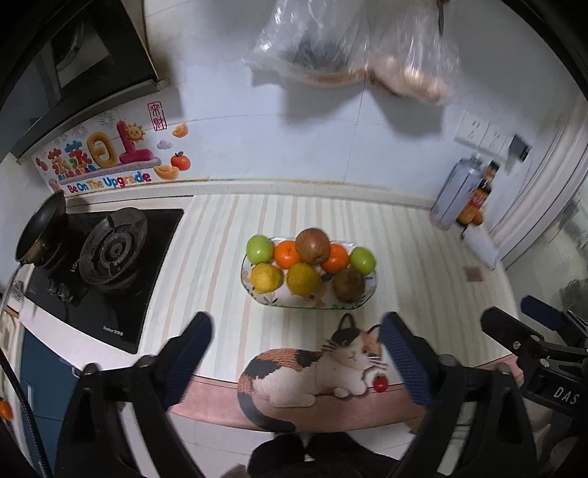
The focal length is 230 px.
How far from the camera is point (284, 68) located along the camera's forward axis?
0.297 metres

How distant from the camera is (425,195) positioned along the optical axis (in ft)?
1.956

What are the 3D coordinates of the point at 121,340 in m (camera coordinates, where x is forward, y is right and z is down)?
(0.357, -0.383, 0.198)

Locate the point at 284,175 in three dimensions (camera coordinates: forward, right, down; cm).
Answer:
(57.8, -2.9, -19.8)

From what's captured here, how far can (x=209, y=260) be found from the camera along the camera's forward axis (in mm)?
490

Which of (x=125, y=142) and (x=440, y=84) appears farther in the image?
(x=125, y=142)

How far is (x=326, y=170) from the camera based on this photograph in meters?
0.558

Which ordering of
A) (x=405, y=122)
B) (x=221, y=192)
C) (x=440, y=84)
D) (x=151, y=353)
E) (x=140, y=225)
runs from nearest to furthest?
(x=440, y=84)
(x=151, y=353)
(x=405, y=122)
(x=140, y=225)
(x=221, y=192)

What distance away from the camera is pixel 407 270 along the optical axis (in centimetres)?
49.4

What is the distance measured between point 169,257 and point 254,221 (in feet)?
0.762

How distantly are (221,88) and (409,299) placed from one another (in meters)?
0.618

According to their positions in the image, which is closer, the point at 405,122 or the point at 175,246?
the point at 405,122

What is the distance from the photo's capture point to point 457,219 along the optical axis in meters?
0.579

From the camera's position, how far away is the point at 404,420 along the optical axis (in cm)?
30.2

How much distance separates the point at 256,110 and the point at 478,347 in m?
0.759

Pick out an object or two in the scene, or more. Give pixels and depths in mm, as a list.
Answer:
- fruit dish (370, 293): 430 mm

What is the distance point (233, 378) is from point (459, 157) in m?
0.755

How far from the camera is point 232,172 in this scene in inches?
22.41
